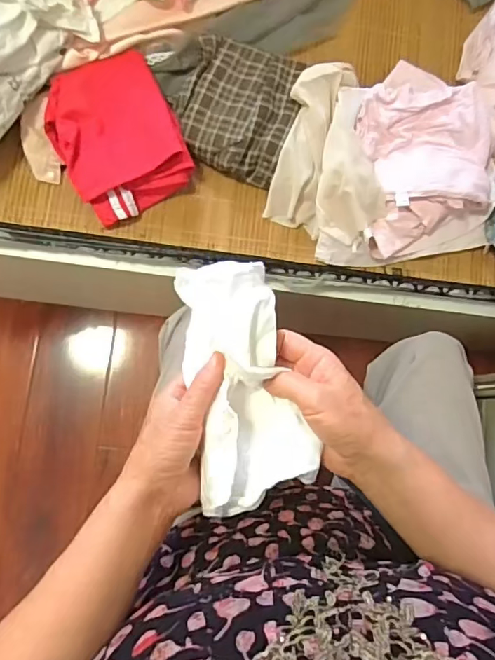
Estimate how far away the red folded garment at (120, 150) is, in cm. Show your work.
Edge pixels: (78, 66), (151, 207)
Real span ≈ 19.9 cm
Span in pixels = √((151 − 78)² + (207 − 66)²) = 159 px
Focal length ≈ 510 px
Distance = focal length × real span ÷ span in pixels = 510 × 19.9 ÷ 159 = 63.8 cm
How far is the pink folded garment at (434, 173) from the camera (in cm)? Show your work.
Edge pixels: (405, 61), (405, 259)
Real span ≈ 26.8 cm
Span in pixels = 259 − 61 = 198 px
Distance = focal length × real span ÷ span in pixels = 510 × 26.8 ÷ 198 = 69.0 cm
